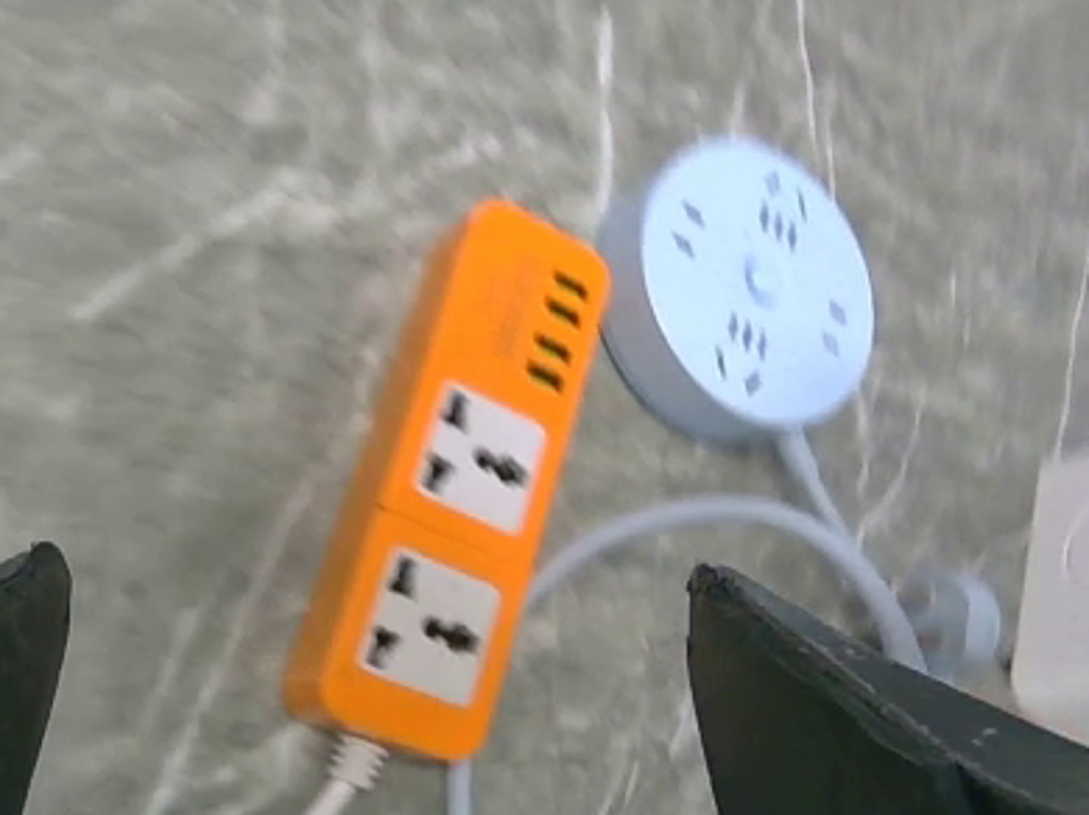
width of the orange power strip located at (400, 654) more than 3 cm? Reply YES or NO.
YES
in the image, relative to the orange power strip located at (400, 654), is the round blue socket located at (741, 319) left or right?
right
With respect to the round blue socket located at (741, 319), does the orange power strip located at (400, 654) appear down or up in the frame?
down
